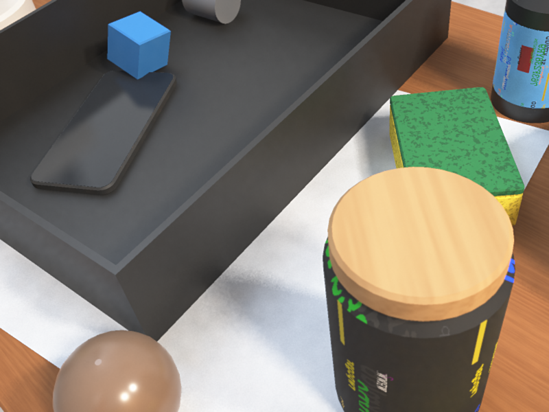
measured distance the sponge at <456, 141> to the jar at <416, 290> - 225 millimeters.
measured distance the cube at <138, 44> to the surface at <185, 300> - 265 millimeters.
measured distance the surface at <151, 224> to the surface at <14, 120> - 211 millimeters.
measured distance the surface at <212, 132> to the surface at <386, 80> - 153 millimeters.
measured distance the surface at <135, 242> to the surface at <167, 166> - 80 millimeters.
